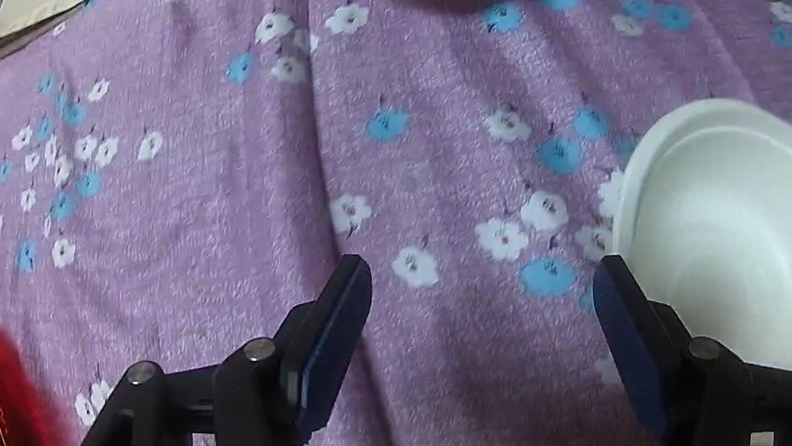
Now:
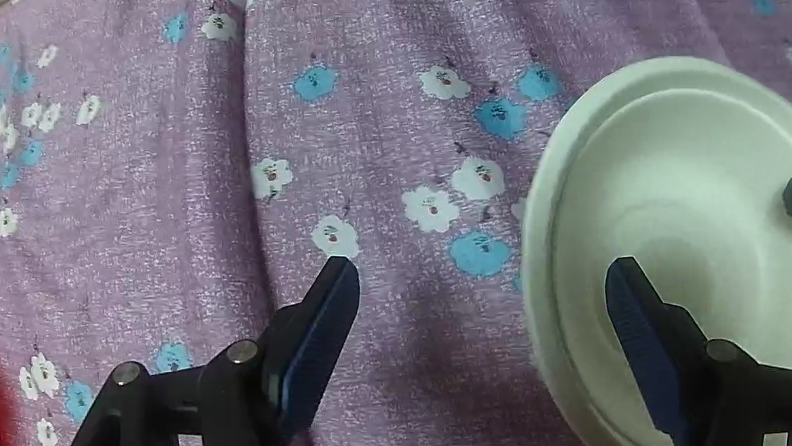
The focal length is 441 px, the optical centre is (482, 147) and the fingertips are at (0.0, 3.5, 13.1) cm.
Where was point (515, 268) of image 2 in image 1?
[580, 288]
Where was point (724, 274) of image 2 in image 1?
[756, 290]
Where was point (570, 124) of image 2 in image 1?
[637, 163]
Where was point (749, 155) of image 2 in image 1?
[776, 181]
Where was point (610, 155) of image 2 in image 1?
[664, 188]
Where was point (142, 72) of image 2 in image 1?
[206, 110]
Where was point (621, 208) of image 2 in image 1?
[671, 234]
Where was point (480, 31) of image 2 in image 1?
[536, 76]
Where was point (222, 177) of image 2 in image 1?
[307, 213]
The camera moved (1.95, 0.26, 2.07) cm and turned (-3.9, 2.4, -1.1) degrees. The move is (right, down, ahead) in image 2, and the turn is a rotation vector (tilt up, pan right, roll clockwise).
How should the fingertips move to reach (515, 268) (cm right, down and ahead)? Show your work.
Match in image 1: (580, 288)
Lens distortion: too large to triangulate
Depth ≈ 15.7 cm
Right of the camera = (x − centre x) × depth / focal length = (515 − 482) × 15.7 / 441 = 1.2 cm
Down from the camera = (y − centre y) × depth / focal length = (268 − 147) × 15.7 / 441 = 4.3 cm
Offset = (right, down, depth) − fingertips = (1.2, 4.3, 15.7) − (0.0, 3.5, 13.1) = (1.2, 0.8, 2.6) cm
Would closing now pinch that exact spot? no
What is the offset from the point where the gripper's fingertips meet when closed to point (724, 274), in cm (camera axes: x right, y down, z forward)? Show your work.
Match in image 1: (756, 290)
Lens distortion: too large to triangulate
Depth ≈ 15.5 cm
Right of the camera ≈ 9.9 cm
Down from the camera ≈ 5.2 cm
Offset = (right, down, depth) − fingertips = (9.9, 5.2, 15.5) − (0.0, 3.5, 13.1) = (9.9, 1.7, 2.4) cm
Would closing now pinch that exact spot? no
